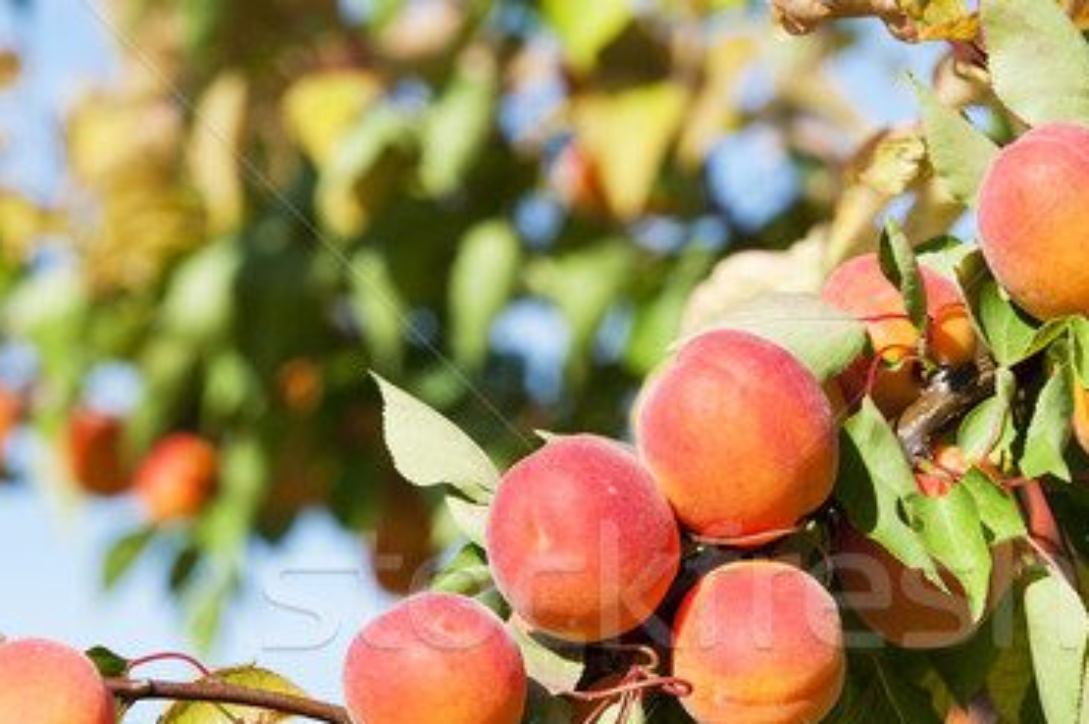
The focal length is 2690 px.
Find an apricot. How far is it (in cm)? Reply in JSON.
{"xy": [740, 437], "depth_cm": 58.7}
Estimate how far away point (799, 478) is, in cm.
59.0
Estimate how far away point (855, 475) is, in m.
0.602
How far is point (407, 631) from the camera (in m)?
0.584
